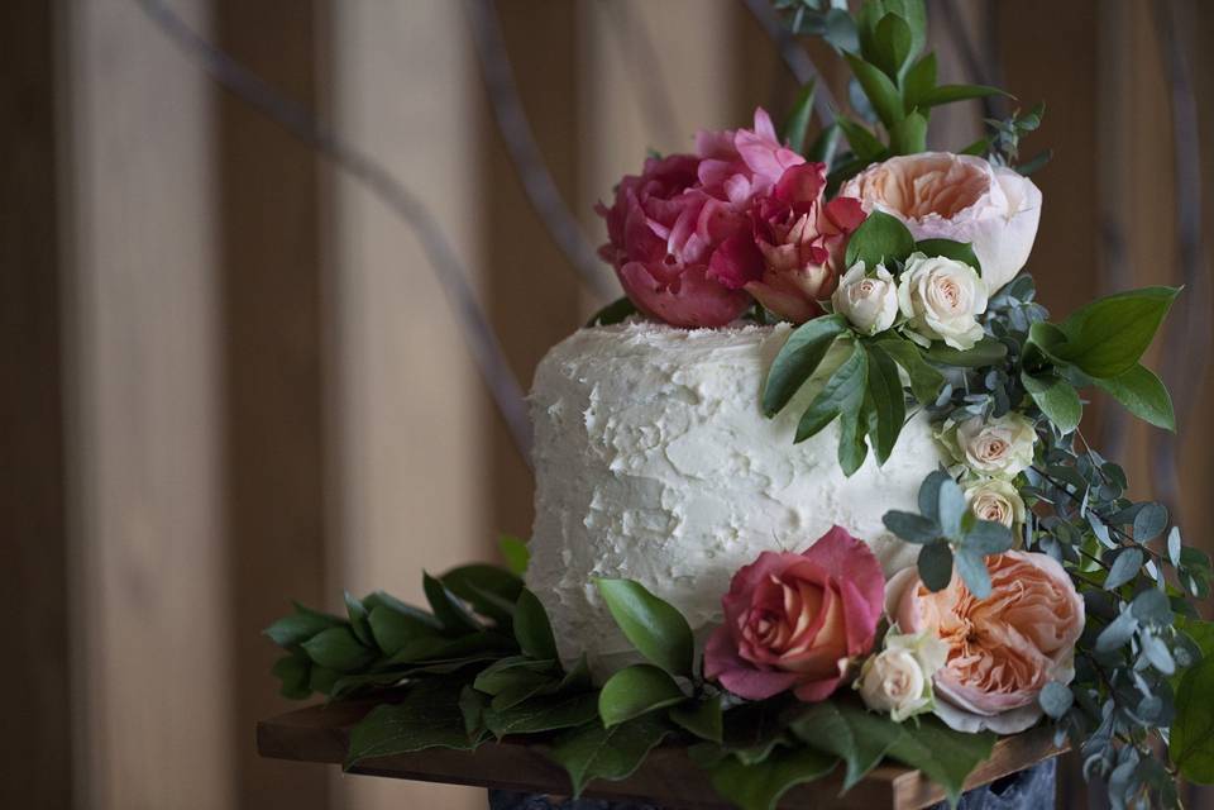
Seen from the camera, the dark pink flower at (798, 620) lies at a depth of 739 mm.
The green leaf at (412, 724) sits 791 mm from the camera.
The coral rose at (995, 638) is at a depth of 760 mm.
